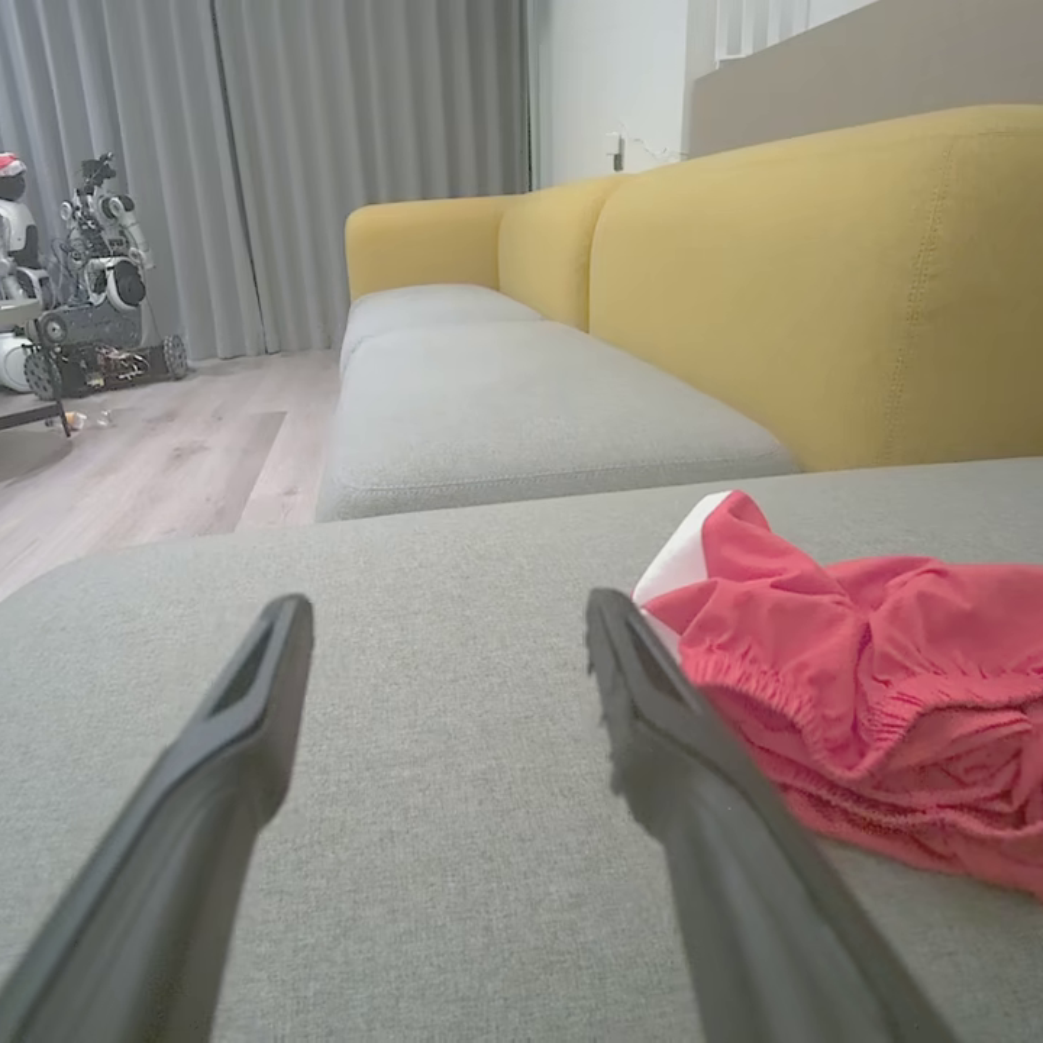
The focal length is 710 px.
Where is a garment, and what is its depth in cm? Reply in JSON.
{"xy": [910, 683], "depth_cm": 25.8}
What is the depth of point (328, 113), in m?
3.388
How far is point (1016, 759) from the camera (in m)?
0.247
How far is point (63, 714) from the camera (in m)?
0.370
